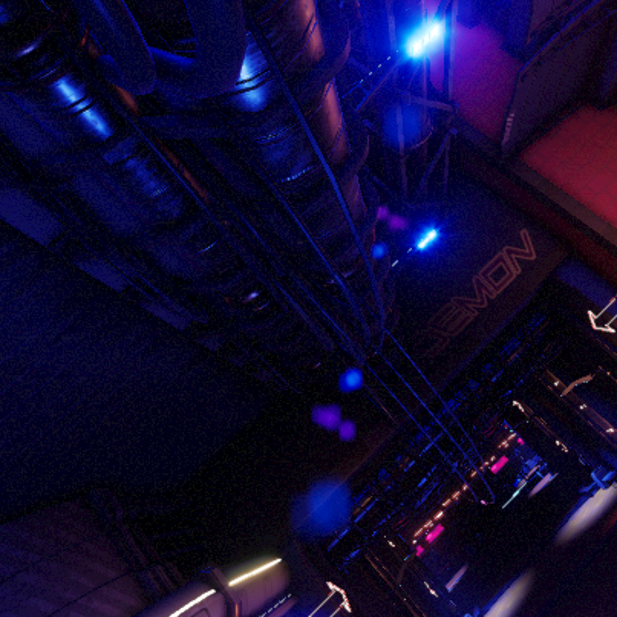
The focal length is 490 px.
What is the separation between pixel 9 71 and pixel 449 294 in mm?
14676

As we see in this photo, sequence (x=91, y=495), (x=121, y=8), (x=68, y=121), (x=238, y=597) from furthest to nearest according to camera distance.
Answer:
(x=91, y=495)
(x=238, y=597)
(x=68, y=121)
(x=121, y=8)

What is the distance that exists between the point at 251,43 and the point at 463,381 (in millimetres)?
18027

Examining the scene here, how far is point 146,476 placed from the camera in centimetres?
1399

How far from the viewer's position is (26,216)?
19.4 ft

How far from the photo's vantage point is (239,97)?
4.43 metres

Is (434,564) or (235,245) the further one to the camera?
(434,564)

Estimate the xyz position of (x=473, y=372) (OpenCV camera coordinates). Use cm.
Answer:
(698, 268, 1976)

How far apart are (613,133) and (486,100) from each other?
14.5ft

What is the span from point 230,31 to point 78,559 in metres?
11.3

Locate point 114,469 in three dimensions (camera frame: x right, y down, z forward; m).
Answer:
(-4.55, 3.84, 12.42)

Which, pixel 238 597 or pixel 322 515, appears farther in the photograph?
pixel 322 515

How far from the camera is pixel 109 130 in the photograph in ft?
15.6

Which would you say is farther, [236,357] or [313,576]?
[313,576]

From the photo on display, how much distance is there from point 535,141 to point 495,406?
10558 millimetres

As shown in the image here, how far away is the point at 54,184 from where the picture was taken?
19.3ft

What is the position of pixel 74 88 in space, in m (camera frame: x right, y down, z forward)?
(-1.89, -1.82, 4.29)

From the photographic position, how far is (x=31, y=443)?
31.4ft

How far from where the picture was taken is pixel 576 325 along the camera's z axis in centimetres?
1767

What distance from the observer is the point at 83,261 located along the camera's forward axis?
686 cm

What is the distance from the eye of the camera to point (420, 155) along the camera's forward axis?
1475 centimetres

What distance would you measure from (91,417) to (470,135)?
14.1m

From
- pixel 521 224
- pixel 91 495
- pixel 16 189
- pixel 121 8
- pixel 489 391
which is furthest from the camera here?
pixel 489 391
